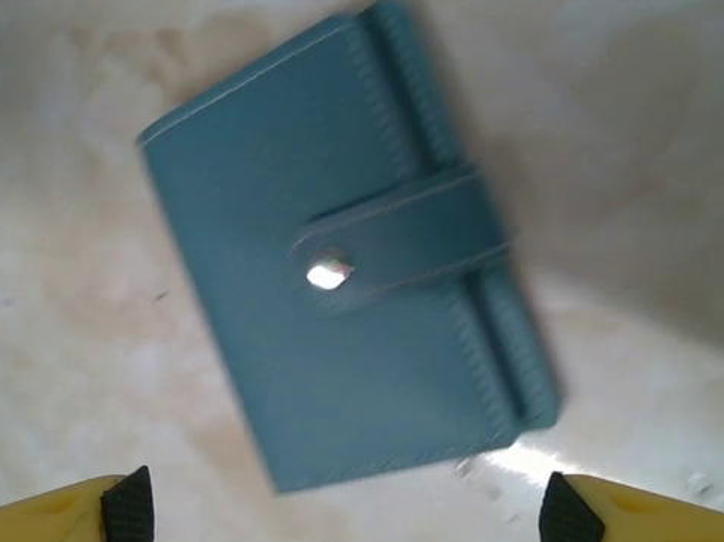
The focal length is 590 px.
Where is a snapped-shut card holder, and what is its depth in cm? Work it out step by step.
Location: (310, 363)
Edges: (267, 55), (431, 463)
Size in the image = √((431 − 267)² + (463 − 55)²) = 440 px
Physical size ≈ 10.6 cm
Depth = focal length × physical size / size in the image = 590 × 10.6 / 440 = 14.2 cm
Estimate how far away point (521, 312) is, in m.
0.133
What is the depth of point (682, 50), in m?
0.113
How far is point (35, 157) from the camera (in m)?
0.200
